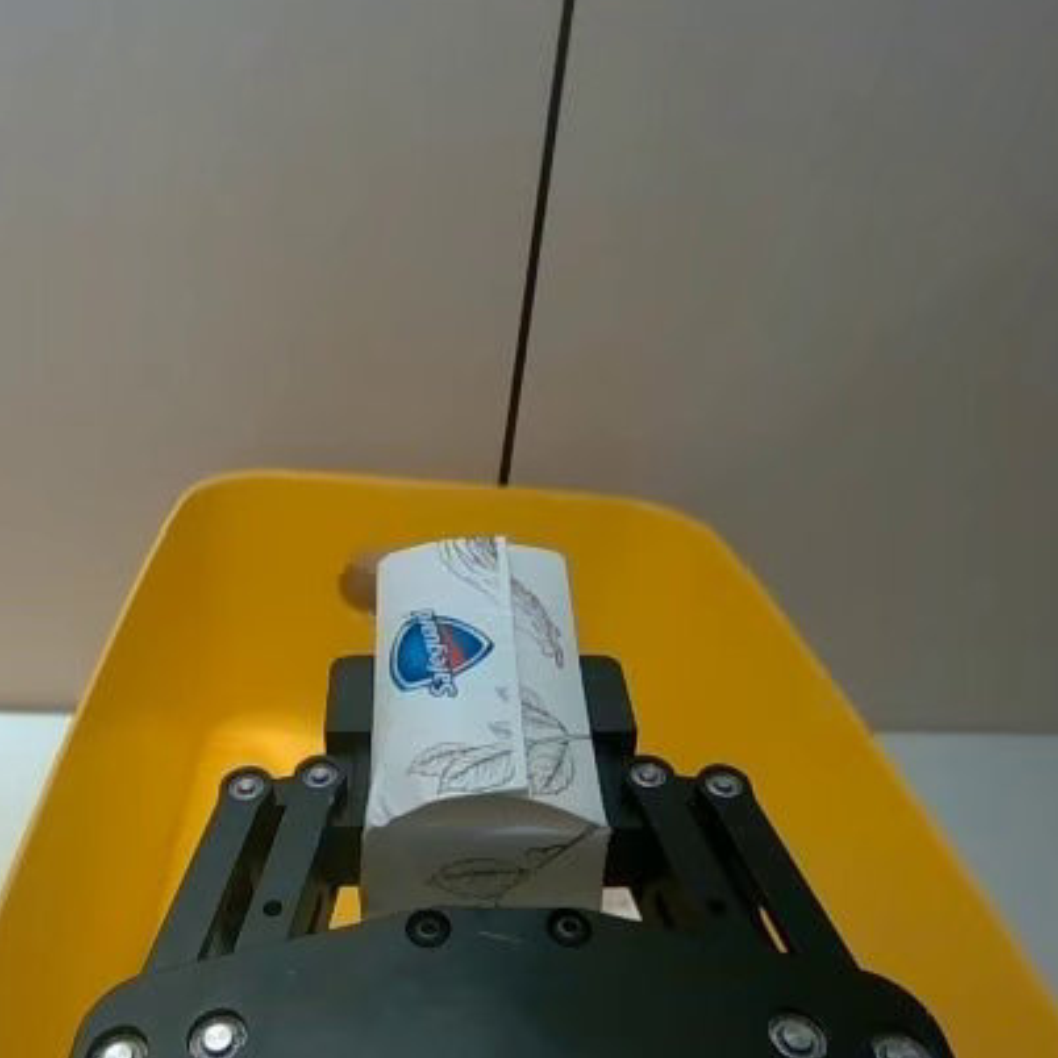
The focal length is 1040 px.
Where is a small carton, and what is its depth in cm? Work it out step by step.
Pixel: (475, 717)
Opposite edges: (372, 725), (590, 725)
Size in the image = 590 - 372 = 218 px
True size ≈ 3.2 cm
Depth = focal length × true size / size in the image = 1040 × 3.2 / 218 = 15.3 cm
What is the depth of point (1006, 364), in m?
0.42
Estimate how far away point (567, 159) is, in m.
0.37
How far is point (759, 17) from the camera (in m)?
0.36
